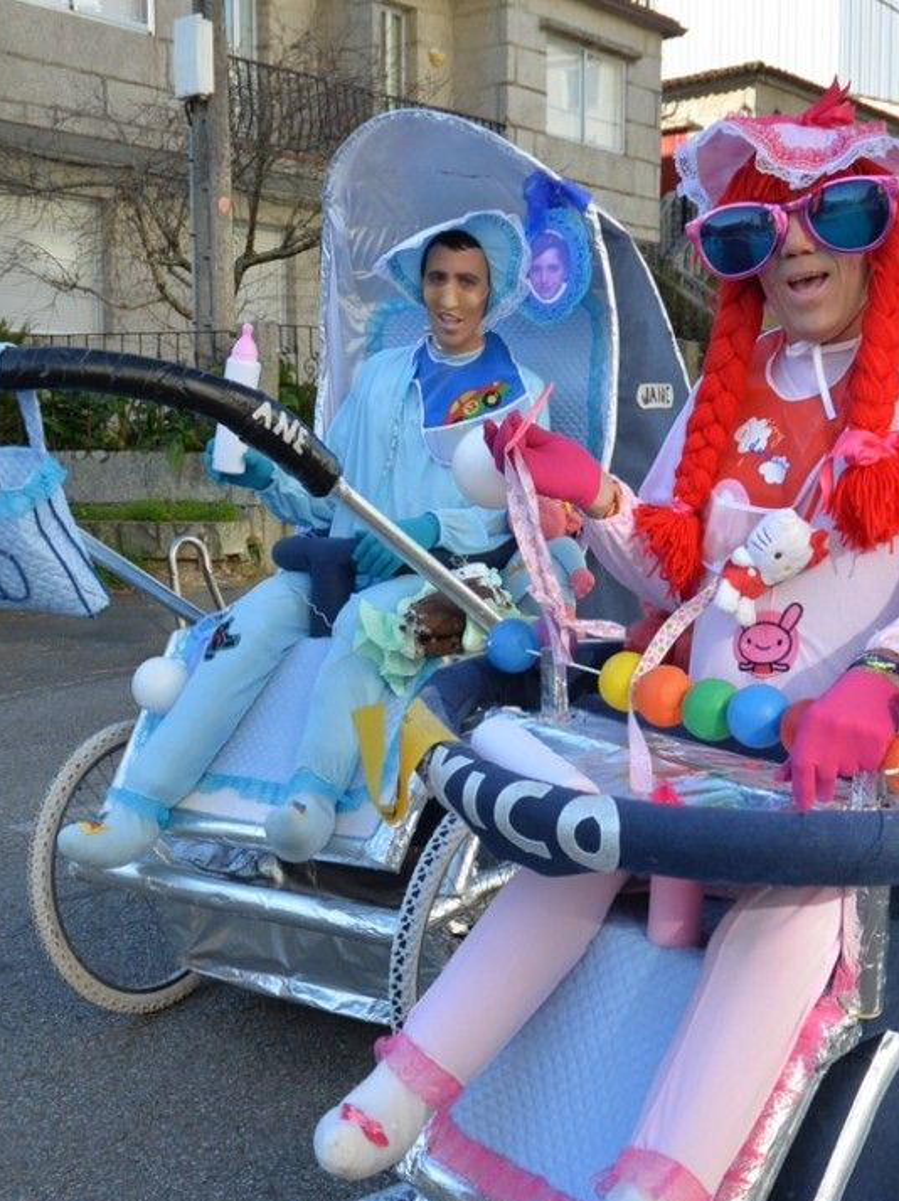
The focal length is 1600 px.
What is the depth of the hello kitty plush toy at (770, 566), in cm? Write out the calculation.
Edges: (719, 610), (809, 522)
Real span ≈ 19.7 cm
Span in pixels = √((809 − 719)² + (610 − 522)²) = 126 px
Distance from the camera = focal length × real span / span in pixels = 1600 × 19.7 / 126 = 250.2 cm
